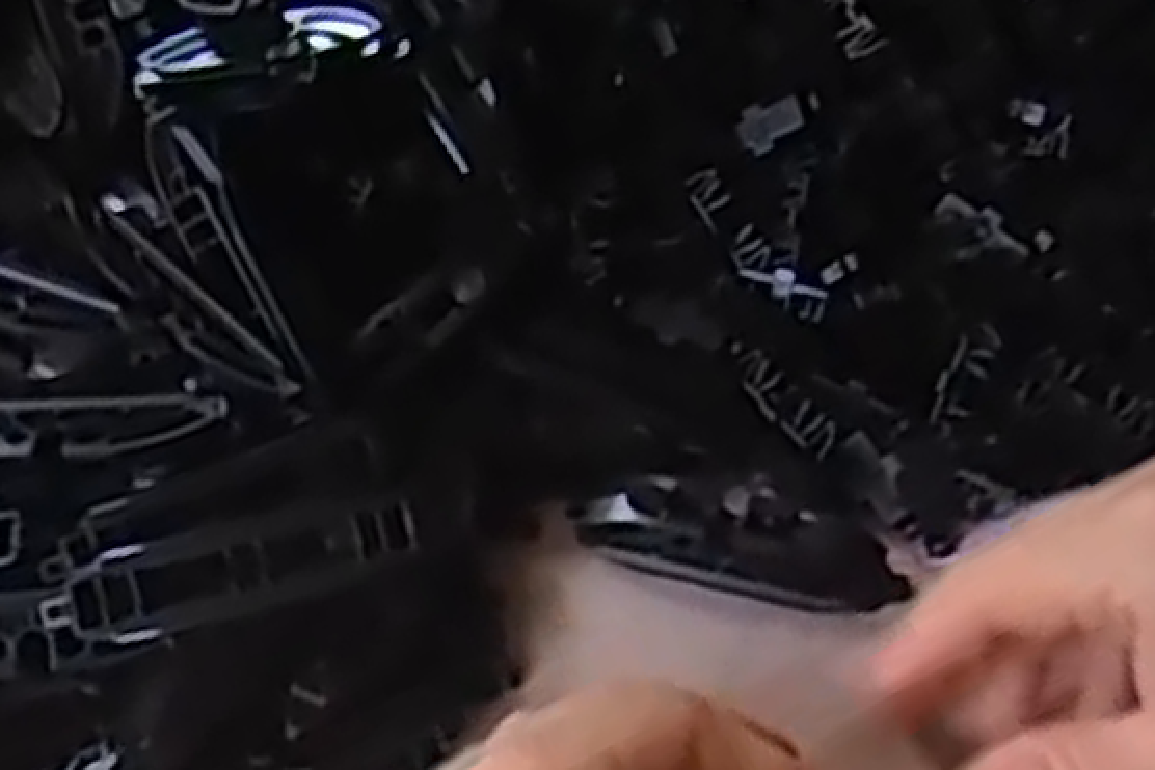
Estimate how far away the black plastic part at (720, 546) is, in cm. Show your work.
Endpoints: (574, 509), (911, 589)
True size ~ 8.3 cm
Apparent size = sqrt((911 - 574)**2 + (589 - 509)**2) = 346 px
Focal length ~ 1610 px
Depth = focal length * true size / apparent size = 1610 * 8.3 / 346 = 38.6 cm
